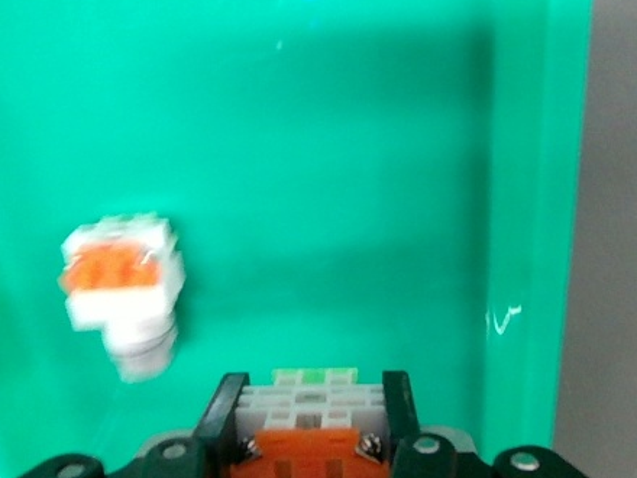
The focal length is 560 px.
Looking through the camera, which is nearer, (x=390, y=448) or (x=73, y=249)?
(x=390, y=448)

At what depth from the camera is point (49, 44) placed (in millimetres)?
211

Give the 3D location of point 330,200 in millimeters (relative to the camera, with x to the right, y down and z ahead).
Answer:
(5, -16, 237)

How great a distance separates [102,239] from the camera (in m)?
0.22

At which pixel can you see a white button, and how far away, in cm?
(307, 462), 12.7 cm

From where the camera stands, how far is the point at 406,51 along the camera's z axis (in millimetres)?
210

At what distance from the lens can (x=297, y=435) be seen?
0.13m

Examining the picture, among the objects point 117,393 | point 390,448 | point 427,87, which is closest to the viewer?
point 390,448

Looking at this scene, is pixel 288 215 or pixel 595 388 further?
pixel 595 388

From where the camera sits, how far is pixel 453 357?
0.27m

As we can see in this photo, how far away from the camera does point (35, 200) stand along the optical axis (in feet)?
0.78

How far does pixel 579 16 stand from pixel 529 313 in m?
0.12

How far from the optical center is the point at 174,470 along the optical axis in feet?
0.38

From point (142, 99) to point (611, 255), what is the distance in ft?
0.70

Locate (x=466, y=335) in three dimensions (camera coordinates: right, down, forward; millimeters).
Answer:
(71, 46, 266)

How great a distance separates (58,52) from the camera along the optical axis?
212 millimetres

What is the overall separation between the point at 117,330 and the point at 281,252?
7.3cm

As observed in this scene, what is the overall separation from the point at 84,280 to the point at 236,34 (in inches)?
4.34
